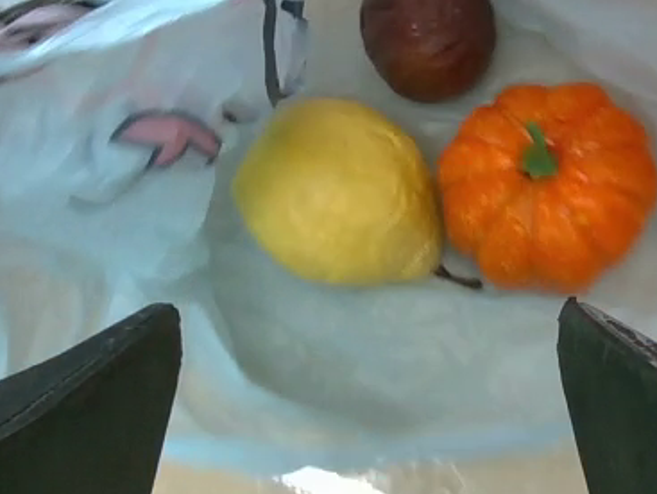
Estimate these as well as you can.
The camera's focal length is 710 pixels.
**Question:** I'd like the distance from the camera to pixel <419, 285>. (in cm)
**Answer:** 30.0

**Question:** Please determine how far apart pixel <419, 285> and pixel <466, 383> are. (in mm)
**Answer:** 45

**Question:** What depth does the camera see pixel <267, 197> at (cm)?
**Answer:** 27.0

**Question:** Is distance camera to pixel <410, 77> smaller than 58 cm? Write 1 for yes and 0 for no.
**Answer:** 1

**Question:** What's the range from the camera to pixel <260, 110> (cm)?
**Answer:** 28.5

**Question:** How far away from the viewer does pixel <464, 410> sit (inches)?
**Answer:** 11.3

